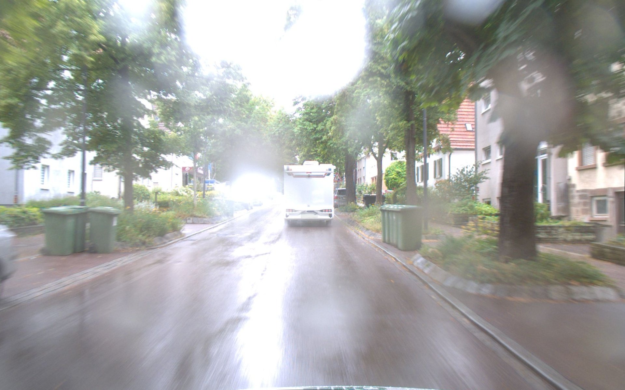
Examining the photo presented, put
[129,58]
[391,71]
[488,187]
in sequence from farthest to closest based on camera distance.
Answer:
1. [488,187]
2. [129,58]
3. [391,71]

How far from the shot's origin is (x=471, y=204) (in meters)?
23.2

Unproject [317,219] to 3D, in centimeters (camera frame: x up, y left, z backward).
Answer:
(-114, 2, -2278)

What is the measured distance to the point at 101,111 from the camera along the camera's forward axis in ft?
51.2

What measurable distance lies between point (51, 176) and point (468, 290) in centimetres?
2434

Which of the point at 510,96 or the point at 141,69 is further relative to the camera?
the point at 141,69

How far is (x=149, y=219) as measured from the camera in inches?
604

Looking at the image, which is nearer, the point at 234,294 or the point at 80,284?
the point at 234,294

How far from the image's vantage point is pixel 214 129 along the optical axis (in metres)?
26.6

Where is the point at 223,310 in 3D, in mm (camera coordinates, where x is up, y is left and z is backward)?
(-1468, 1224, -6840)

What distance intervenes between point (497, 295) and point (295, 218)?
15552 mm

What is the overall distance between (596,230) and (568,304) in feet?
33.7

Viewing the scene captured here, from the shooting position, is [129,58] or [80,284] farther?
[129,58]

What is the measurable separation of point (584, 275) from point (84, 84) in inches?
581

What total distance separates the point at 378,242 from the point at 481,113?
56.3ft

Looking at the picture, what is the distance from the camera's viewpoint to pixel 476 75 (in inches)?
308

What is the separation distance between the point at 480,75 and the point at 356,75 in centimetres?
1015

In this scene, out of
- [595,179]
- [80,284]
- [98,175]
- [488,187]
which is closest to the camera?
[80,284]

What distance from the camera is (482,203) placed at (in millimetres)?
24189

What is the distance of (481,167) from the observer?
97.5 feet

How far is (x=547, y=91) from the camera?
770 cm

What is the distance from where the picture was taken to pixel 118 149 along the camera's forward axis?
15362 mm

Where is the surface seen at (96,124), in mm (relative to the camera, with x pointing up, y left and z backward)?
(2066, 7104, -16900)
